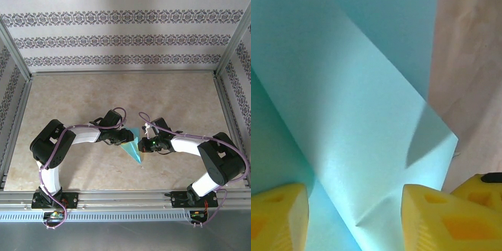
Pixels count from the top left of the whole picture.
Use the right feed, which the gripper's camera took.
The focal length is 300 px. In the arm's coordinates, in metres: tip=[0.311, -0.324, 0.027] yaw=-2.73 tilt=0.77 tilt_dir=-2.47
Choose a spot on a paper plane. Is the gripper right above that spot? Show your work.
Paper plane: pixel (303, 95)
Where the gripper would land: (345, 192)
Gap right in the picture ≈ -0.014 m
Gap up in the picture ≈ 0.036 m
Picture right, in the arm's axes = (cos(yaw), sin(yaw)) = (cos(-2.73), sin(-2.73)) = (-0.916, -0.400)
Picture up, in the arm's axes = (-sin(yaw), cos(yaw)) = (0.400, -0.916)
Move = gap right * picture right + gap up * picture up = -0.014 * (-0.916, -0.400) + 0.036 * (0.400, -0.916) = (0.027, -0.027) m
Goal = tip + move = (0.311, -0.324) + (0.027, -0.027) = (0.338, -0.351) m
Distance to move = sqrt(0.027^2 + (-0.027)^2) = 0.038 m
Lined up (within 0.02 m)? 0.038 >= 0.02, so no
